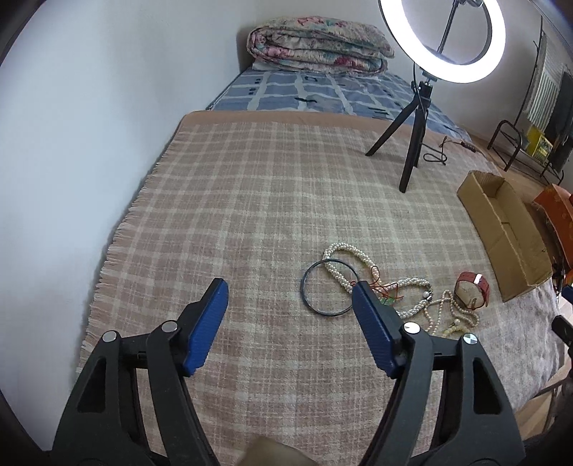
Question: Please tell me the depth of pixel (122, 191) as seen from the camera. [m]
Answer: 0.304 metres

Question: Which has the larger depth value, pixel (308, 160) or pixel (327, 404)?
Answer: Pixel (308, 160)

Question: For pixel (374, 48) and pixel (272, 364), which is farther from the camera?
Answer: Pixel (374, 48)

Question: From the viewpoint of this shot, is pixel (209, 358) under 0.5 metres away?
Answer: Yes

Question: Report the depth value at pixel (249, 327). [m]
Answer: 0.219 metres

